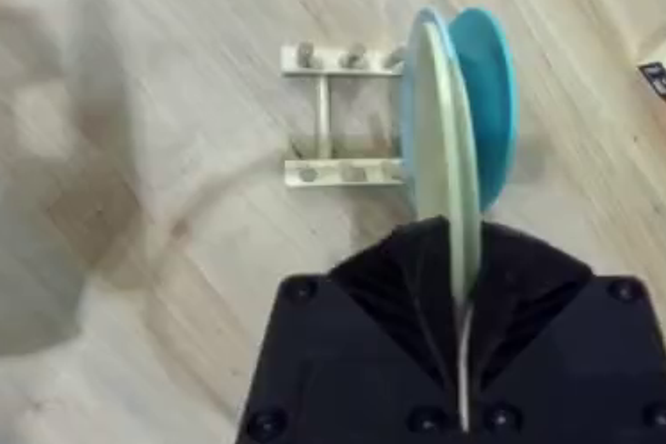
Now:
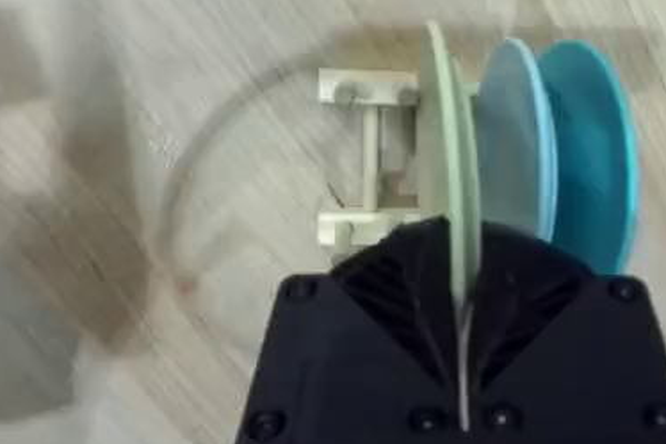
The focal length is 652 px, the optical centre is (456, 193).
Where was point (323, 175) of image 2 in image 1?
[284, 132]
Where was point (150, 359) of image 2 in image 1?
[146, 294]
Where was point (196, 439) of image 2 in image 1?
[187, 365]
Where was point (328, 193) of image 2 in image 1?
[289, 146]
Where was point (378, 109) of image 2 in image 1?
[328, 78]
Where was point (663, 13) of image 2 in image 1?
[539, 4]
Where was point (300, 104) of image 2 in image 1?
[264, 76]
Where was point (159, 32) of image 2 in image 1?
[153, 25]
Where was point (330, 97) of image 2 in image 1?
[291, 69]
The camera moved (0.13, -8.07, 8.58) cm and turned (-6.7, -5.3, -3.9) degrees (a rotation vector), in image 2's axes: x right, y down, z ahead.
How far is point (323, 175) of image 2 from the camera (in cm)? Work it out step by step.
In image 1: (284, 132)
Lens distortion: small
Corrected for the turn = (284, 132) rotated by (6.7, 5.3, 3.9) degrees = (352, 46)
Shift in y = 46 - 175 = -129 px
Pixels from centre = 46 - 193 = -147 px
Depth = (focal length * move down - pixels from centre * move ahead) / shift = (652 * (-8.07) - (-147) * 8.58) / (-129) = (-5261.64 - (-1261.26)) / (-129) = -4000.38 / (-129) = 31.0 cm
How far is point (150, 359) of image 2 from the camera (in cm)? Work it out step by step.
In image 1: (146, 294)
Lens distortion: small
Corrected for the turn = (146, 294) rotated by (6.7, 5.3, 3.9) degrees = (216, 196)
Shift in y = 196 - 359 = -163 px
Pixels from centre = 196 - 193 = 3 px
Depth = (focal length * move down - pixels from centre * move ahead) / shift = (652 * (-8.07) - 3 * 8.58) / (-163) = (-5261.64 - 25.74) / (-163) = -5287.38 / (-163) = 32.4 cm
